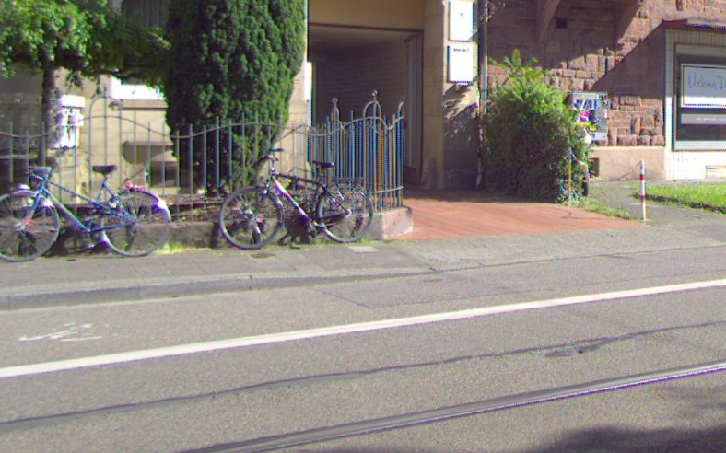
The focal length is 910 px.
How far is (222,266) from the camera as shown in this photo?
372 inches

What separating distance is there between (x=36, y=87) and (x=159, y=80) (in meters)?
2.07

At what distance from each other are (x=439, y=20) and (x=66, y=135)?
7.02 metres

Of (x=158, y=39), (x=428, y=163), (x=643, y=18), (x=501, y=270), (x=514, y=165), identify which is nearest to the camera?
(x=501, y=270)

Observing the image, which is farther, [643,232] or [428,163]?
[428,163]

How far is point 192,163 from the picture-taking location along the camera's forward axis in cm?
1176

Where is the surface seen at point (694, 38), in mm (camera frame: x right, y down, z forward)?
(7816, -4254, 20400)

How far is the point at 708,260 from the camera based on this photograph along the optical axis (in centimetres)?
978

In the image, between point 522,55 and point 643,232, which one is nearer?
point 643,232

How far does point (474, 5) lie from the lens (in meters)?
18.4

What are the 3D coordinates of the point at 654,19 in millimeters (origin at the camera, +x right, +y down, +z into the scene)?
(6698, -4575, 19990)

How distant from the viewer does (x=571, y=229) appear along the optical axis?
12.0 meters

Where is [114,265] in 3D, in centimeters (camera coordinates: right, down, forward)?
(-232, 33, 964)

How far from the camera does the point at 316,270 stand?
9521 millimetres

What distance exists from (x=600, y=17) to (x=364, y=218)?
10.5 metres

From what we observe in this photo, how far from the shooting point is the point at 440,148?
18251 millimetres

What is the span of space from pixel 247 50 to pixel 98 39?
167 centimetres

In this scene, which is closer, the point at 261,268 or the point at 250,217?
the point at 261,268

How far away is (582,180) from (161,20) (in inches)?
324

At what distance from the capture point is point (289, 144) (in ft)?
56.1

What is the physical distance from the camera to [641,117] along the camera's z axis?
20.1 m

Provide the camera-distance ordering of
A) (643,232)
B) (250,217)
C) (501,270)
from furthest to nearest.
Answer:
(643,232) > (250,217) > (501,270)

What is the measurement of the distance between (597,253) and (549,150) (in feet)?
19.3
